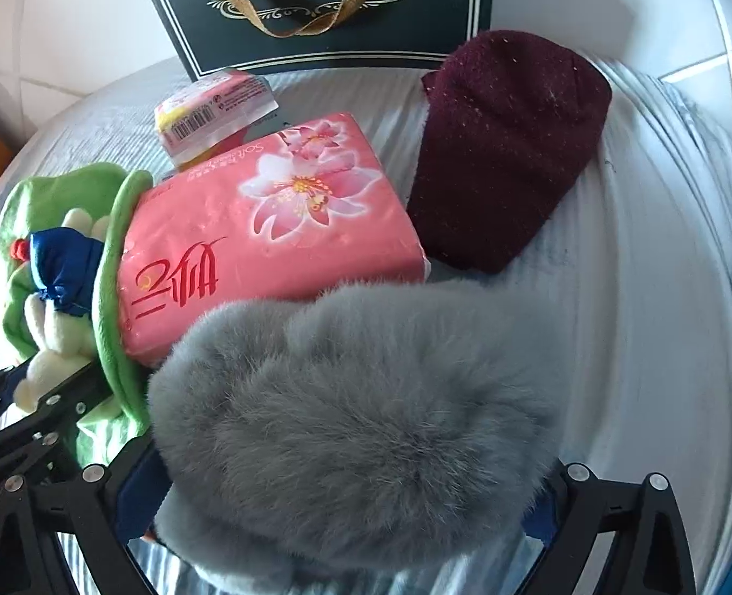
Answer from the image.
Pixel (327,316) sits 0.07 m from the camera.
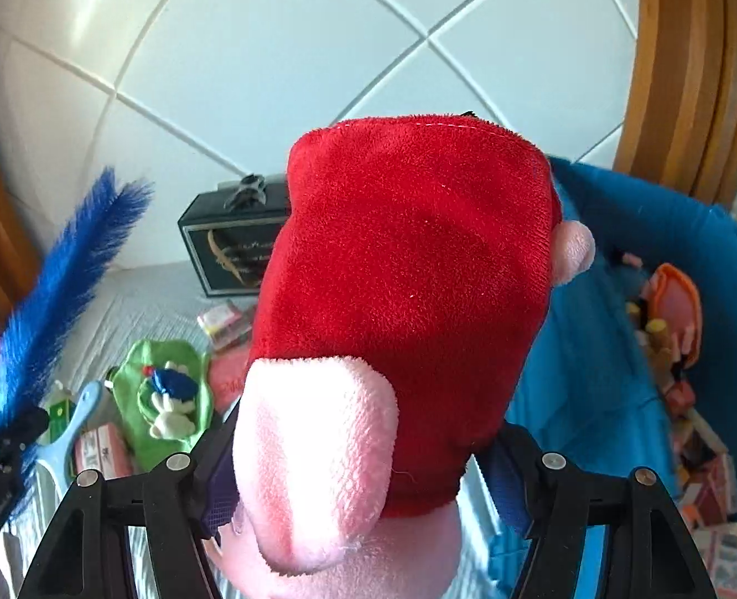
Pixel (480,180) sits 0.08 m from the camera.
